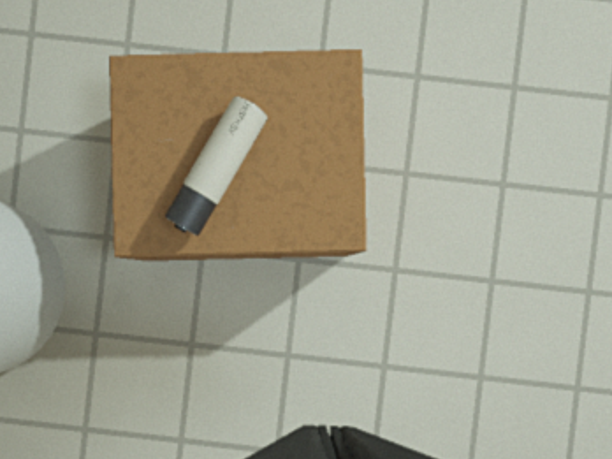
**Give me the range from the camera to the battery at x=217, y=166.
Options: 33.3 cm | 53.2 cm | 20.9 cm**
20.9 cm

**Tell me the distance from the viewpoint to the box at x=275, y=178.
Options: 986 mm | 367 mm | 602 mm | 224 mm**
224 mm

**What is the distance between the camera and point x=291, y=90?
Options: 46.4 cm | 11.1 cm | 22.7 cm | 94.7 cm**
22.7 cm

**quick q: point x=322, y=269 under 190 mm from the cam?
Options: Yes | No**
No

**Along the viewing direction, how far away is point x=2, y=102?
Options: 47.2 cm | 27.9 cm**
27.9 cm

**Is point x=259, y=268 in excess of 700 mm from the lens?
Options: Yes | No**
No

